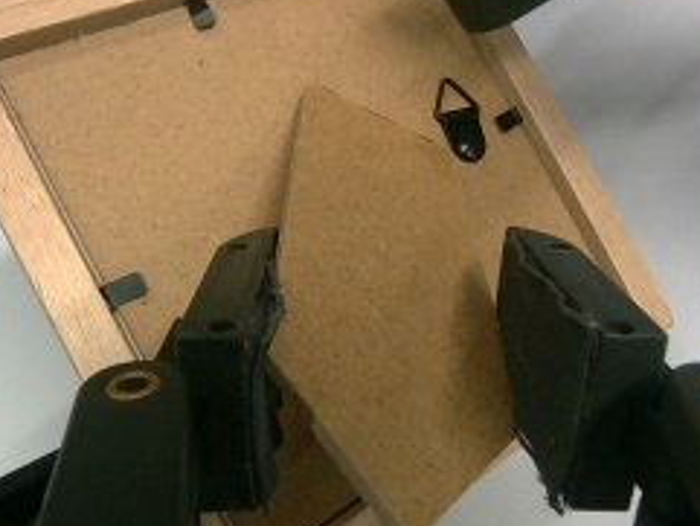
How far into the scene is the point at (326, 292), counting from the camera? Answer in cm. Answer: 9.1 centimetres.
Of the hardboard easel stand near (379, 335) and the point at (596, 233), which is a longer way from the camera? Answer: The point at (596, 233).
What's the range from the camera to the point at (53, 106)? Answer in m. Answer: 0.098 metres.
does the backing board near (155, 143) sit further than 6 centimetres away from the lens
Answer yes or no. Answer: Yes.
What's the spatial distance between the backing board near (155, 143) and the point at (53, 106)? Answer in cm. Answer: 1.6 centimetres.
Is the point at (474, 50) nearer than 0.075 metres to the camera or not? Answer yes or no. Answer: No.
